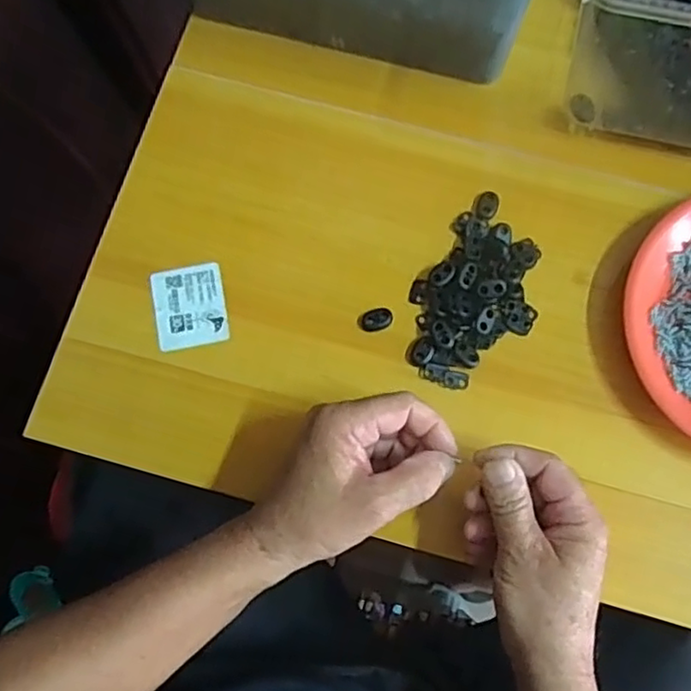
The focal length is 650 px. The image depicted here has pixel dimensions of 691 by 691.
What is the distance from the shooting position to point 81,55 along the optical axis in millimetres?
681

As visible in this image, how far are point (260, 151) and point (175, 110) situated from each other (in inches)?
2.69

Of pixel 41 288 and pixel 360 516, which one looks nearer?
pixel 360 516

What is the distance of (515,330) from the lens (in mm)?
452

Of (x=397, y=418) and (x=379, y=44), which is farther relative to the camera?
(x=379, y=44)

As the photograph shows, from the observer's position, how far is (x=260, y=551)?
352 mm

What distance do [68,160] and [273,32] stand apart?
0.281 m

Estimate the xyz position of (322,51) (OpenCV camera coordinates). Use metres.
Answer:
(-0.015, -0.222, 0.535)

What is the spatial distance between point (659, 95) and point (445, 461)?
32.2cm

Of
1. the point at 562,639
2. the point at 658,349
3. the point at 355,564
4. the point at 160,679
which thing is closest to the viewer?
the point at 562,639

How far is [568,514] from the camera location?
35.0 centimetres

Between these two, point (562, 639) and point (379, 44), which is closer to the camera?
point (562, 639)

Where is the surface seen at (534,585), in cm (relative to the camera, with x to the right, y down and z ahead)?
(10.2, 13.0, 33.4)

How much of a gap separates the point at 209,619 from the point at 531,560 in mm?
182

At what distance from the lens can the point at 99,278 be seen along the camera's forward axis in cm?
49.3

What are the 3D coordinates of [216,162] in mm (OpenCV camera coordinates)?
(-94, -134, 519)

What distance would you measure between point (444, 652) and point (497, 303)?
28.5 cm

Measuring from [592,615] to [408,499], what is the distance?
12.0 centimetres

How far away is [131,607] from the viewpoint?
13.73 inches

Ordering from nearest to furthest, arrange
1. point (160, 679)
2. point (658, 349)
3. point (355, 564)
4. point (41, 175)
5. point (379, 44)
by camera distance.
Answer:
1. point (160, 679)
2. point (658, 349)
3. point (379, 44)
4. point (41, 175)
5. point (355, 564)

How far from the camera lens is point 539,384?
17.47 inches

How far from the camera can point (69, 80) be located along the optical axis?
0.677 metres

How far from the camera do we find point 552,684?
322 mm
